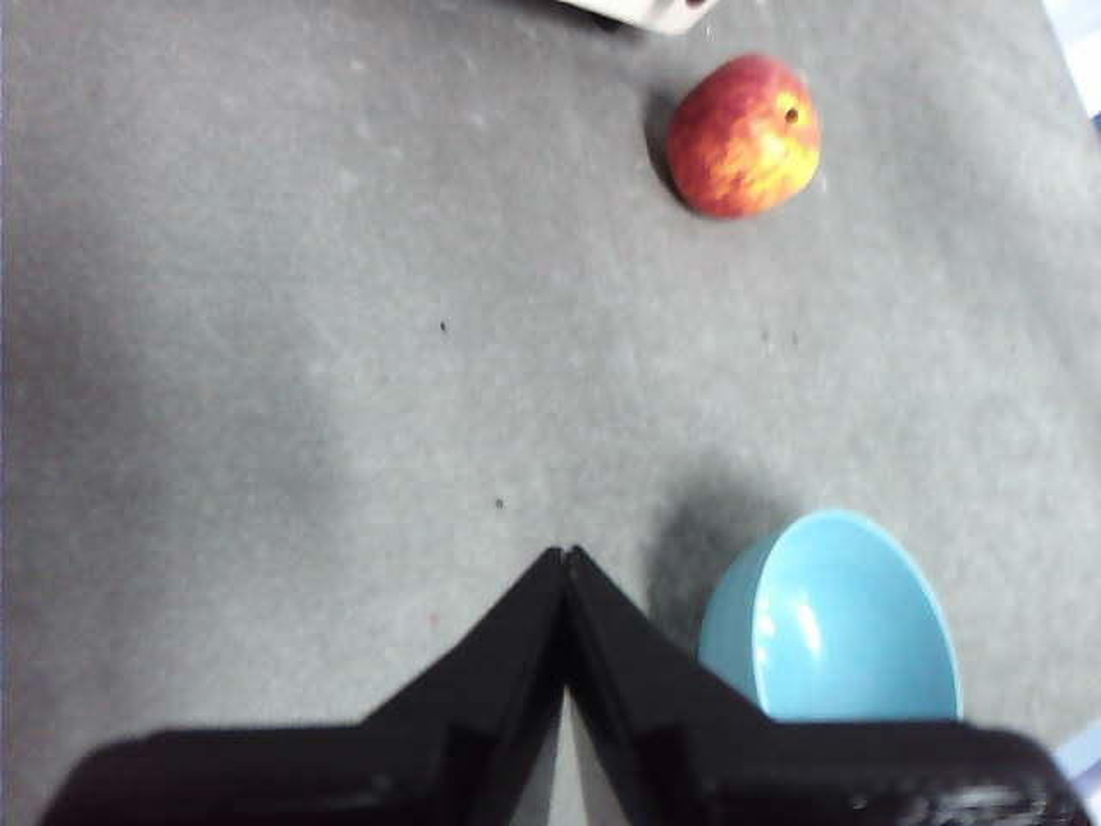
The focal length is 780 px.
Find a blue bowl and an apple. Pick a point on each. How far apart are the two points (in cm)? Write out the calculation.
Blue bowl: pixel (823, 623), depth ≈ 35.9 cm
Apple: pixel (744, 141), depth ≈ 36.5 cm
Difference across the image ≈ 22.6 cm
Depth difference = 36.5 - 35.9 = 0.6 cm
Total distance = √(difference across the image² + depth difference²) = √(22.6² + 0.6²) = 22.6 cm
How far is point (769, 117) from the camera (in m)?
0.363
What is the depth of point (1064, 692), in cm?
47.4
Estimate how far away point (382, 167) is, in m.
0.308
